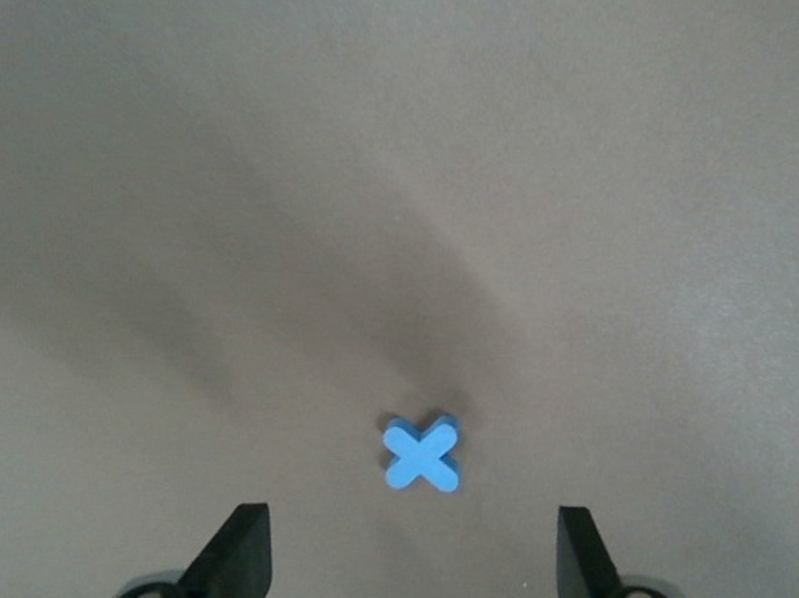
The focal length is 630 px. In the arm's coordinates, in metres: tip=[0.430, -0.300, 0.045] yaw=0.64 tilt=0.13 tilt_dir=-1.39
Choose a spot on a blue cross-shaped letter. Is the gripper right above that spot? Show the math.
Blue cross-shaped letter: at (419, 450)
Where the gripper would land: (428, 475)
Gap right in the image ≈ -0.003 m
Gap up in the image ≈ 0.009 m
Image right, in the arm's axes = (cos(yaw), sin(yaw)) = (cos(0.64), sin(0.64)) = (0.802, 0.597)
Image up, in the arm's axes = (-sin(yaw), cos(yaw)) = (-0.597, 0.802)
Move = gap right * image right + gap up * image up = -0.003 * (0.802, 0.597) + 0.009 * (-0.597, 0.802) = (-0.008, 0.005) m
New position = tip + move = (0.430, -0.300) + (-0.008, 0.005) = (0.422, -0.295) m
Distance to move = sqrt((-0.008)^2 + 0.005^2) = 0.009 m
Lined up (within 0.02 m)? 0.009 < 0.02, so yes
